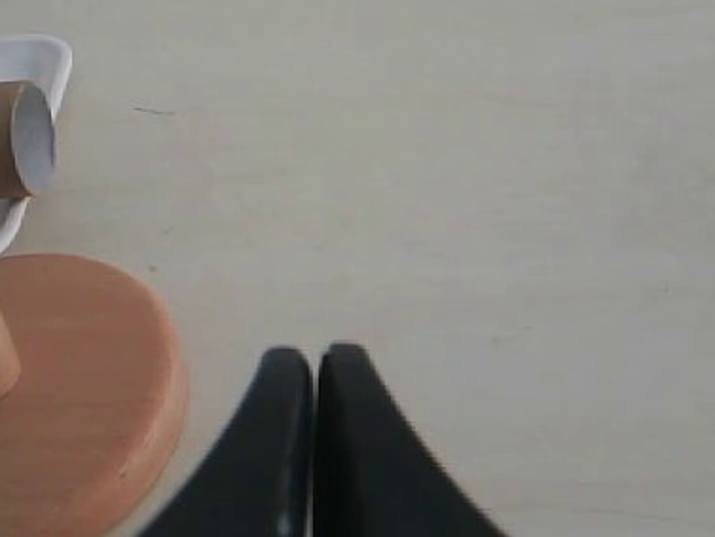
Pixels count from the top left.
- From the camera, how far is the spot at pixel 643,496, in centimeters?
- 29.7 centimeters.
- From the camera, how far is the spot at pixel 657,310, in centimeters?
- 35.1 centimeters.
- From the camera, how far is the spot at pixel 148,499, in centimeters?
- 30.4 centimeters.
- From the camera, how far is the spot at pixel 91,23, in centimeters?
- 53.9 centimeters.
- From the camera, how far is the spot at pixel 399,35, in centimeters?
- 50.7 centimeters.
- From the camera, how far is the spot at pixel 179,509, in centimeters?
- 8.1 centimeters.
